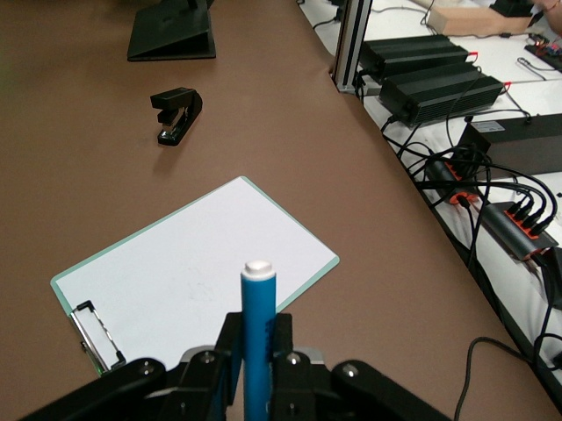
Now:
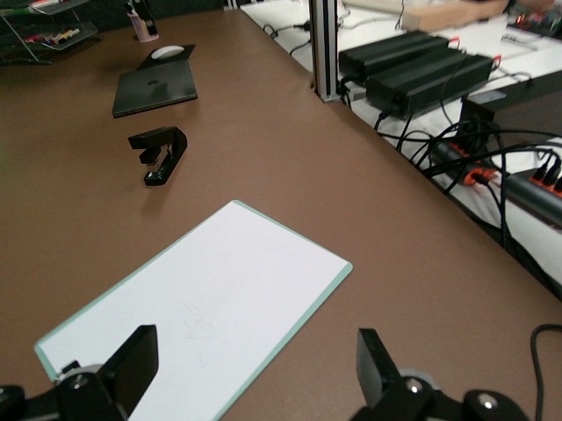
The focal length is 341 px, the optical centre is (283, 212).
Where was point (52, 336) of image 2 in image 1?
[67, 275]
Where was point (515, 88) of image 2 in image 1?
[514, 123]
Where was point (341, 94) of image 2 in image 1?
[356, 86]
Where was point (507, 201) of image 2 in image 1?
[481, 227]
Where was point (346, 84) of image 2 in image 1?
[363, 77]
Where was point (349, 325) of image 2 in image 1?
[328, 311]
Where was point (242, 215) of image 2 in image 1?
[248, 192]
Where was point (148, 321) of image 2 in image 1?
[156, 277]
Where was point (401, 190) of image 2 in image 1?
[394, 198]
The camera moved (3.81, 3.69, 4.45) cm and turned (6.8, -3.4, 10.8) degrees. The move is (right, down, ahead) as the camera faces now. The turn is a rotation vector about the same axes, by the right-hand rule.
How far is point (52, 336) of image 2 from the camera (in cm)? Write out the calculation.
In image 1: (67, 275)
Lens distortion: small
Without the rotation = (67, 275) rotated by (-6.8, 3.4, -10.8) degrees = (106, 353)
Shift in x = 106 − 52 = 54 px
Pixels from centre = 106 − 283 = -177 px
Depth = (focal length × move right − pixels from centre × move ahead) / shift = (341 × 3.81 − (-177) × 4.45) / 54 = (1299.21 − (-787.65)) / 54 = 2086.86 / 54 = 38.6 cm
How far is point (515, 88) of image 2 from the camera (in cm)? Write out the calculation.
In image 1: (514, 123)
Lens distortion: small
Without the rotation = (514, 123) rotated by (-6.8, 3.4, -10.8) degrees = (519, 119)
Shift in y = 119 − 88 = 31 px
Pixels from centre = 119 − 212 = -93 px
Depth = (focal length × move down − pixels from centre × move ahead) / shift = (341 × 3.69 − (-93) × 4.45) / 31 = (1258.29 − (-413.85)) / 31 = 1672.14 / 31 = 53.9 cm
